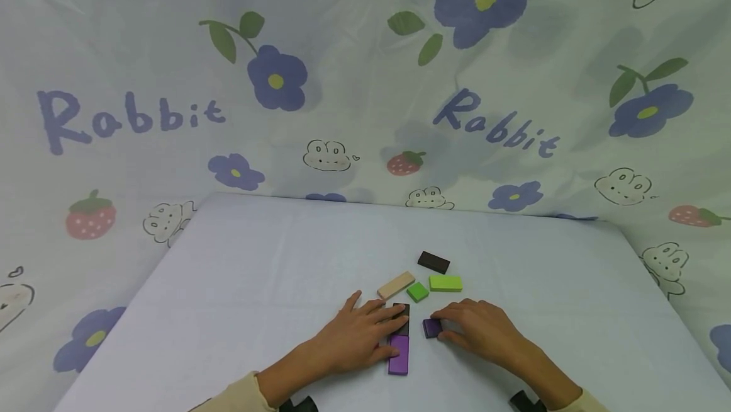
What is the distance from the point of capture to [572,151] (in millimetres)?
534

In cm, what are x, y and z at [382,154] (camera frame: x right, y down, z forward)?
(3.5, -11.4, 58.1)

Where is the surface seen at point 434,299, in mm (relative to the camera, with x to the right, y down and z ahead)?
(128, 192, 527)

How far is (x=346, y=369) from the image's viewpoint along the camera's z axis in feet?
1.275

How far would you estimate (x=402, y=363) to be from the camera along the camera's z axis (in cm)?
44.0

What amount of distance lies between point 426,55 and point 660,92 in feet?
1.279

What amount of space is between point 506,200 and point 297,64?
0.529m

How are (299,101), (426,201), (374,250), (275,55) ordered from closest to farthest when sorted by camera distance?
(275,55) → (299,101) → (374,250) → (426,201)

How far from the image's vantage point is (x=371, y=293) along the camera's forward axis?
53.4cm

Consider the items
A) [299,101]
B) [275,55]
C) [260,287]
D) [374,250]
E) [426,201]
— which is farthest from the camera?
[426,201]

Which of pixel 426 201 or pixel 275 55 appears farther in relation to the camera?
pixel 426 201

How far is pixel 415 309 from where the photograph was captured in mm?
510

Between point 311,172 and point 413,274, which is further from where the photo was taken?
point 311,172

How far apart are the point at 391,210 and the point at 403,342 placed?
34.3 cm

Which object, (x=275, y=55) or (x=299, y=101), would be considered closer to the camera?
(x=275, y=55)

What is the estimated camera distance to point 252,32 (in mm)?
441

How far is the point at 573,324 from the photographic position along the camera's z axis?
49.8 cm

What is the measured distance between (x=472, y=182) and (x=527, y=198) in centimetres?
14.8

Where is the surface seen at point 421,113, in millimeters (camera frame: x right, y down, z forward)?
(97, -175, 497)

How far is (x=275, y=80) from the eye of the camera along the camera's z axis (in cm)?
47.0

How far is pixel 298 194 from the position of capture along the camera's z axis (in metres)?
0.715

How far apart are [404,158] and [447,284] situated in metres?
0.287

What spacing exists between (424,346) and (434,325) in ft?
0.127
